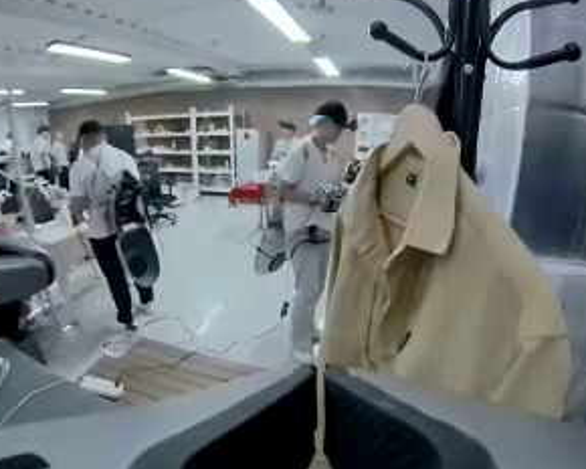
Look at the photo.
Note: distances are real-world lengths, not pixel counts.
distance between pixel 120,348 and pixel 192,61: 400 cm.
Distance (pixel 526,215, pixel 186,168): 531 cm.
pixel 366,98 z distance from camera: 460 cm.
